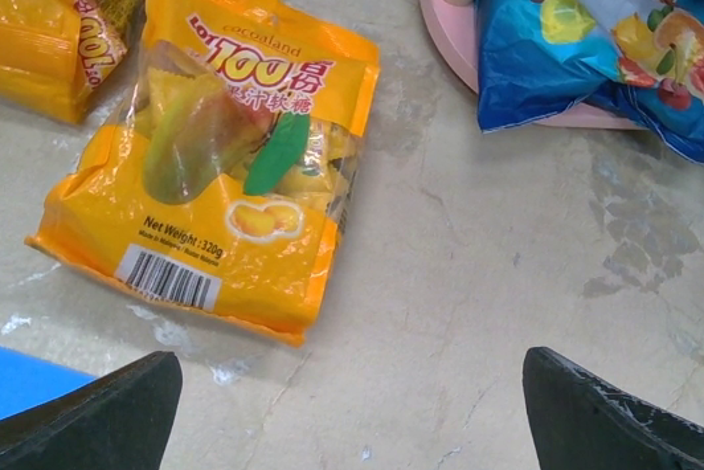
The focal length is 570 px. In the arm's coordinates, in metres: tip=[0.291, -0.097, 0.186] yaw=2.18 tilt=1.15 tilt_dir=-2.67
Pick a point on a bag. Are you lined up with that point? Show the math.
Bag: pixel (196, 212)
Going straight down, the gripper lands at: (270, 400)
Gap right in the picture ≈ -0.046 m
Gap up in the picture ≈ 0.077 m
Picture right, in the arm's axes = (cos(yaw), sin(yaw)) = (cos(2.18), sin(2.18)) = (-0.572, 0.820)
Picture up, in the arm's axes = (-sin(yaw), cos(yaw)) = (-0.820, -0.572)
Move = gap right × picture right + gap up × picture up = -0.046 × (-0.572, 0.820) + 0.077 × (-0.820, -0.572) = (-0.037, -0.082) m
Target = tip + move = (0.291, -0.097) + (-0.037, -0.082) = (0.254, -0.179) m
Distance to move = √((-0.037)² + (-0.082)²) = 0.090 m
Lined up (within 0.02 m)? 0.090 ≥ 0.02, so no
